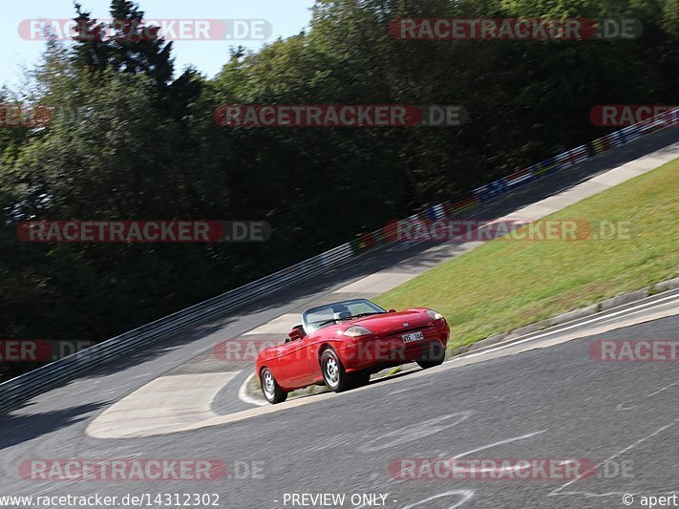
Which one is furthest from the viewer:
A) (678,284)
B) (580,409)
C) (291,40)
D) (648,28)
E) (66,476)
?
(648,28)

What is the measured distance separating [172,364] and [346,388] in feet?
47.6

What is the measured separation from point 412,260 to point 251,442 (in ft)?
84.0

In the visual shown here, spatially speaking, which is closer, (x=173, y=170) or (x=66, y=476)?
(x=66, y=476)

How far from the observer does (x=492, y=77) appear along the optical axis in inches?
2288

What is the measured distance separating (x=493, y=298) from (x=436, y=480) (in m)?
13.2

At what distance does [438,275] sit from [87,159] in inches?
836

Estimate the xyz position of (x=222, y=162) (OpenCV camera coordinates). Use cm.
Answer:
(-643, -506, 4762)

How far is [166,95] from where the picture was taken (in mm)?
46922

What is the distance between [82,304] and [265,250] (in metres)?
11.1

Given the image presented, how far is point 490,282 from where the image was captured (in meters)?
22.2

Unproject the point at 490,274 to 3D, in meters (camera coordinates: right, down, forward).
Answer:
(4.08, 0.54, 23.40)

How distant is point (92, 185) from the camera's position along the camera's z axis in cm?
4203

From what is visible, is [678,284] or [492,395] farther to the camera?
[678,284]

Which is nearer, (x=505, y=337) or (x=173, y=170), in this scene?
(x=505, y=337)

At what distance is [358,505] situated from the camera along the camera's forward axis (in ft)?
21.2

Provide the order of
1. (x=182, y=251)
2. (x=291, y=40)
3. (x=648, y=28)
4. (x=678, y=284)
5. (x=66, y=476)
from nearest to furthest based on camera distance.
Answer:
(x=66, y=476) → (x=678, y=284) → (x=182, y=251) → (x=291, y=40) → (x=648, y=28)

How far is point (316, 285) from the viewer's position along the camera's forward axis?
3612 cm

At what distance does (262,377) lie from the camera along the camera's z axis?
15.4m

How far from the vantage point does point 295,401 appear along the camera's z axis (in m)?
13.8

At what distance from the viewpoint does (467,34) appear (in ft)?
181

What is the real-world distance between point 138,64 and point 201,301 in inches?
552

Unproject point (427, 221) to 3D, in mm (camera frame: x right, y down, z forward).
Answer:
(4459, -1697, 43867)
